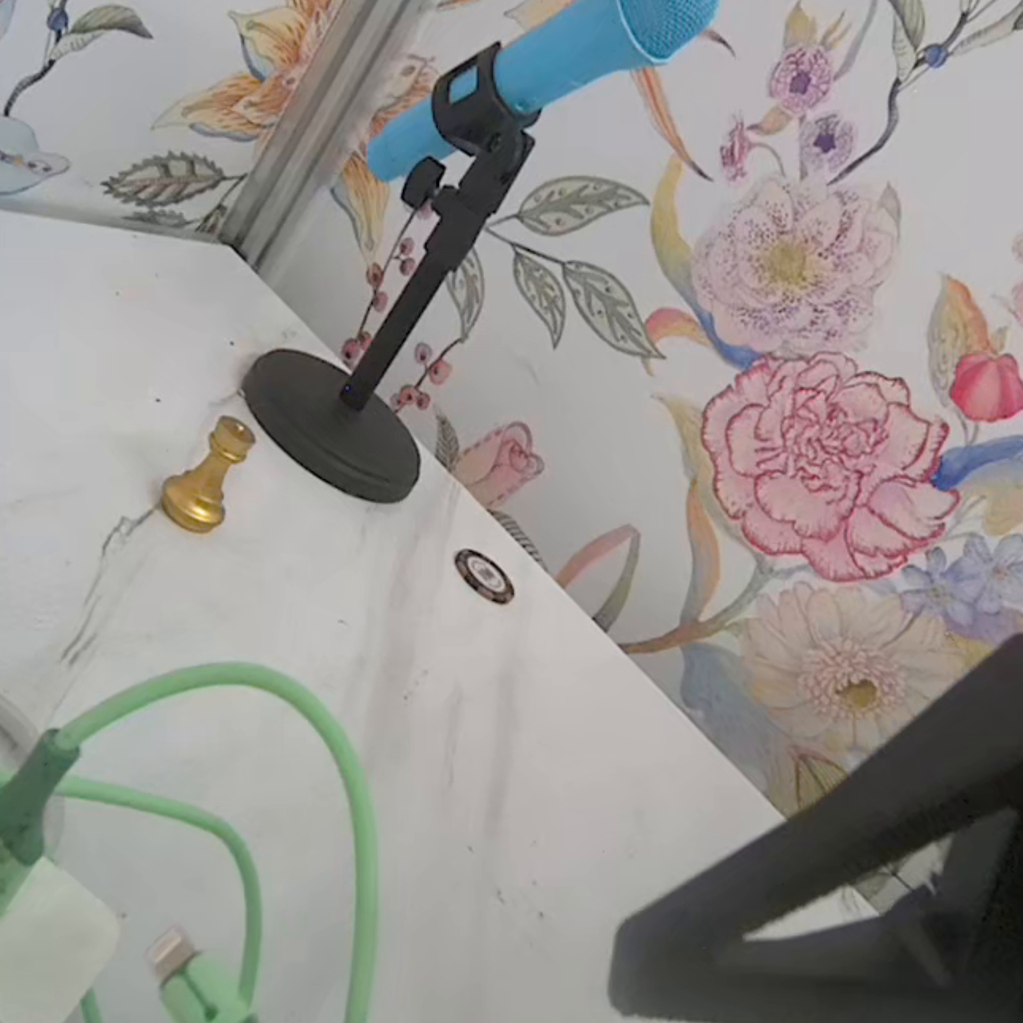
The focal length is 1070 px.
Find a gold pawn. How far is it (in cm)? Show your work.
Pixel: (199, 490)
Endpoints: (176, 522), (251, 433)
Apparent size = sqrt((251 - 176)^2 + (522 - 433)^2) = 116 px
True size ≈ 4.9 cm
Depth = focal length * true size / apparent size = 1070 * 4.9 / 116 = 45.2 cm
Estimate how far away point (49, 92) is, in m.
0.596
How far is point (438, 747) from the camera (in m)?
0.466
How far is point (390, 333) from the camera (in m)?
0.597
